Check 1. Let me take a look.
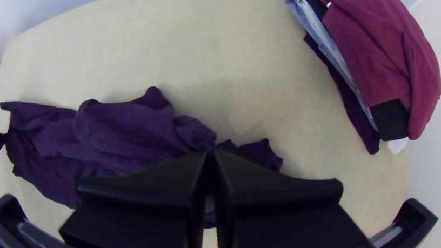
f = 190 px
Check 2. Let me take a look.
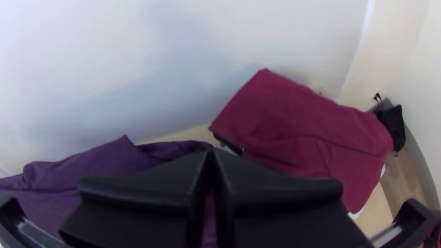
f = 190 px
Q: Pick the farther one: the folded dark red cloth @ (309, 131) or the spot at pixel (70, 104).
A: The spot at pixel (70, 104)
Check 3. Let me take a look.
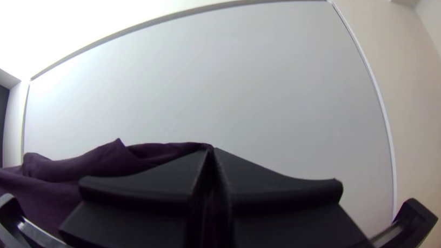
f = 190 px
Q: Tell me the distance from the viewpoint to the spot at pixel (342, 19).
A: Approximately 0.561 m
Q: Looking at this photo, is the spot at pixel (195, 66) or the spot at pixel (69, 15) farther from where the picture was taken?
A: The spot at pixel (69, 15)
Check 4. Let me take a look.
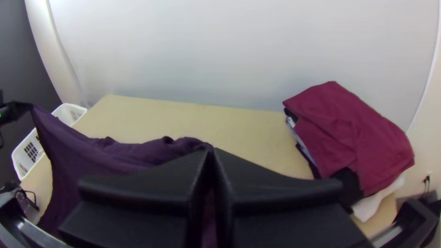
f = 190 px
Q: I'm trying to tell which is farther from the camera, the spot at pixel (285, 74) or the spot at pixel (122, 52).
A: The spot at pixel (122, 52)
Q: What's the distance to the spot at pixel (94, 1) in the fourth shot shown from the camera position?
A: Approximately 0.540 m
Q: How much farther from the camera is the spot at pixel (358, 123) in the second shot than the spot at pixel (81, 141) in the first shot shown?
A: 0.051 m
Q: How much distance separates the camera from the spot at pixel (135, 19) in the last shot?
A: Approximately 0.571 m
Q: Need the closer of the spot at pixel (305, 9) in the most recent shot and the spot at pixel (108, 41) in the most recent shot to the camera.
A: The spot at pixel (305, 9) in the most recent shot
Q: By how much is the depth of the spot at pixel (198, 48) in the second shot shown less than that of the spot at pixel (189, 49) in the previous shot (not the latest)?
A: 0.241 m
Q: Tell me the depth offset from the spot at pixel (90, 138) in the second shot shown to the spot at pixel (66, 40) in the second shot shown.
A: Approximately -0.233 m
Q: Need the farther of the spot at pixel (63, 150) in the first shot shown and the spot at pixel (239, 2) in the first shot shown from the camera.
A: The spot at pixel (239, 2) in the first shot shown
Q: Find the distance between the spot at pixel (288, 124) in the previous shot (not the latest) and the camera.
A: Approximately 0.529 m
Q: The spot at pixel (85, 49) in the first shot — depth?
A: Approximately 0.264 m
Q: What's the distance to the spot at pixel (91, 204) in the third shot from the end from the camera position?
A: Approximately 0.038 m
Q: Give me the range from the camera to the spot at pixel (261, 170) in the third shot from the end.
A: Approximately 0.064 m
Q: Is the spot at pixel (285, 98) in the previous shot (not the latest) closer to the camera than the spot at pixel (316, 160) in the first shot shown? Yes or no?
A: No
